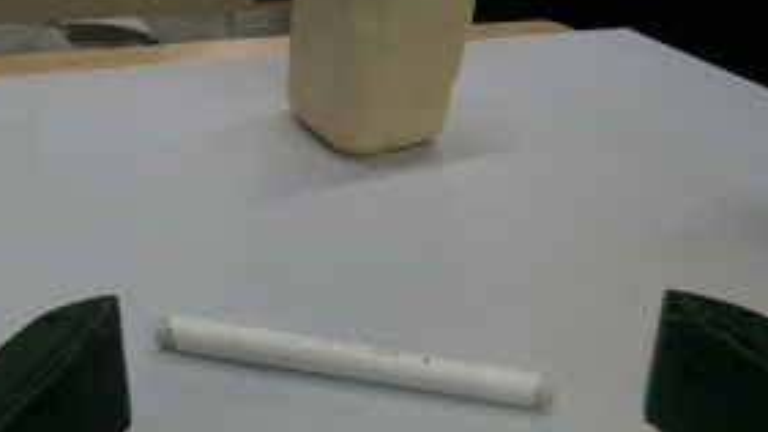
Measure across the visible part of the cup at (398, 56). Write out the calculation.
Actual size ≈ 9.7 cm
Edge pixels: (291, 56), (460, 56)
Size in pixels = 460 - 291 = 169 px
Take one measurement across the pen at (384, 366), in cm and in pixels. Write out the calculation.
Actual size ≈ 14.8 cm
Edge pixels: (156, 330), (553, 393)
Size in pixels = sqrt((553 - 156)^2 + (393 - 330)^2) = 402 px
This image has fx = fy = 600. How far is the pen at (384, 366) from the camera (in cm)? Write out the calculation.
Depth = focal length * actual size / size in pixels = 600 * 14.8 / 402 = 22.1 cm
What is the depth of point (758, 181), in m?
0.387
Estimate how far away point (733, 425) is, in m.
0.073
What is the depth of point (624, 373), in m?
0.239
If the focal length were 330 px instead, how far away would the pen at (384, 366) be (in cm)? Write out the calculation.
Depth = focal length * actual size / size in pixels = 330 * 14.8 / 402 = 12.1 cm
